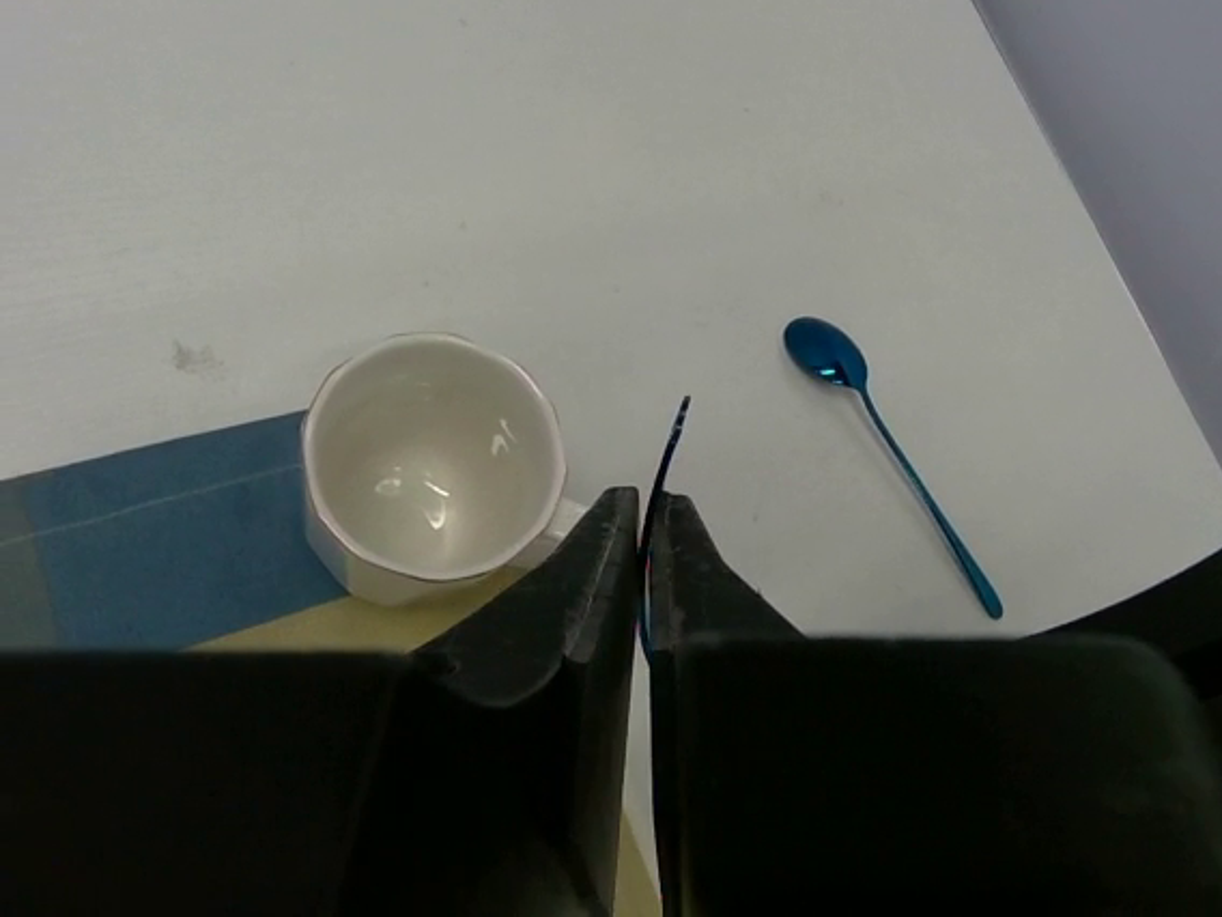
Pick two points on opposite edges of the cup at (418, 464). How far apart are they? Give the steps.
Physical size: about 8.2 cm
Edges: (307, 498), (556, 424)
Apparent size = sqrt((556 - 307)^2 + (498 - 424)^2) = 260 px
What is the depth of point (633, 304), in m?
0.452
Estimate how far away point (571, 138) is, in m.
0.473
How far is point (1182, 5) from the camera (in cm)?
60.7
